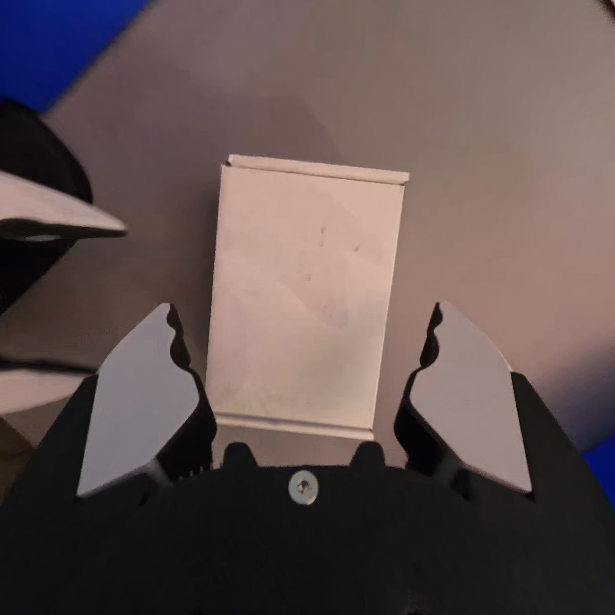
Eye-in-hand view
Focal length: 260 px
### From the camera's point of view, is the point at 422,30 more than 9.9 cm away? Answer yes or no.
yes

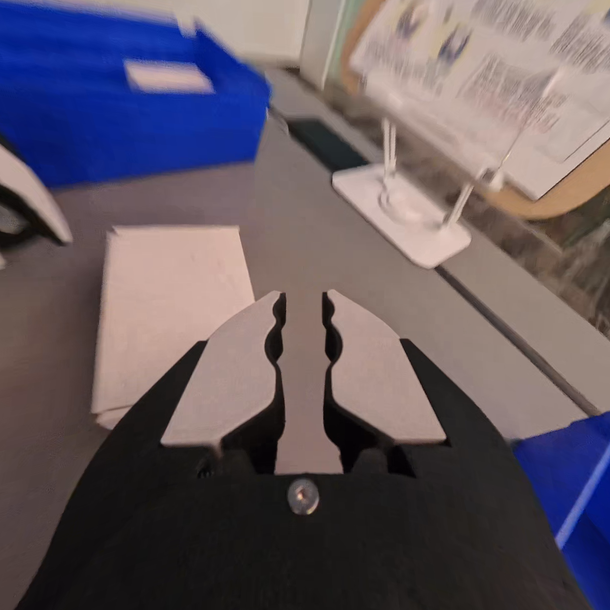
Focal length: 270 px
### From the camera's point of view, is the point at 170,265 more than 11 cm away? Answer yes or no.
yes

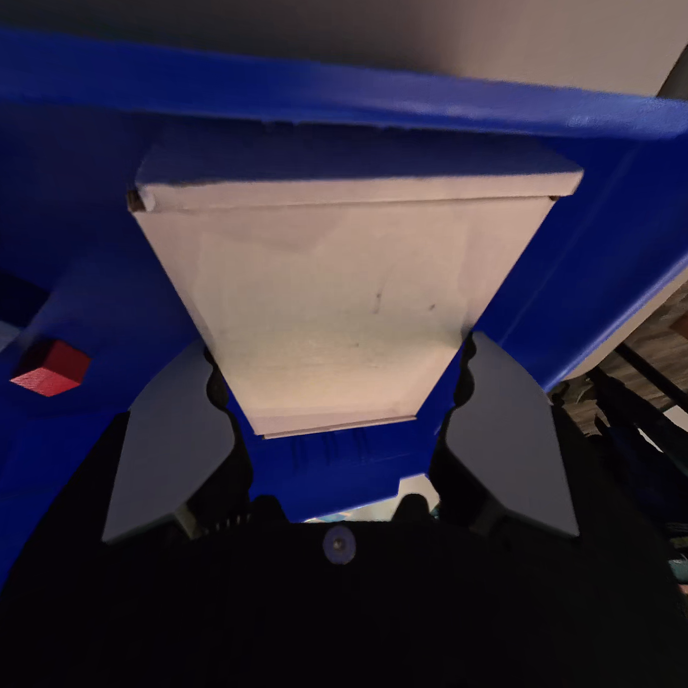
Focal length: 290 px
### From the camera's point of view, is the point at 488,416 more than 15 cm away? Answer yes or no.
no

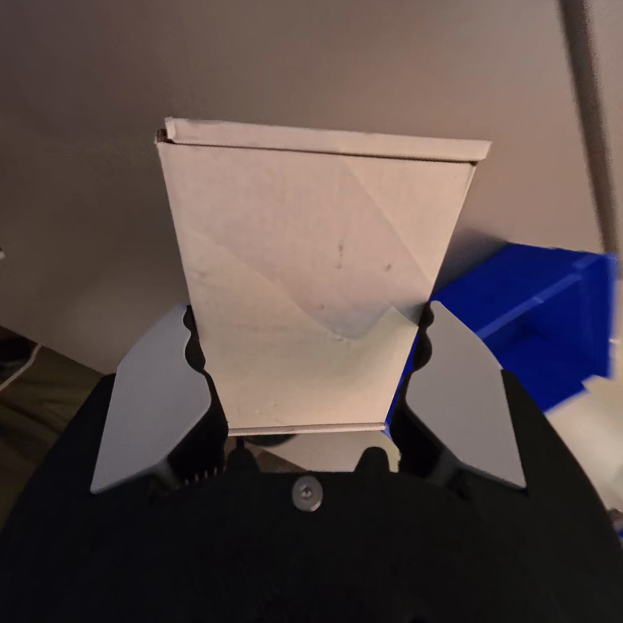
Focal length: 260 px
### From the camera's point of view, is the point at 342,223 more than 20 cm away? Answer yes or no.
no

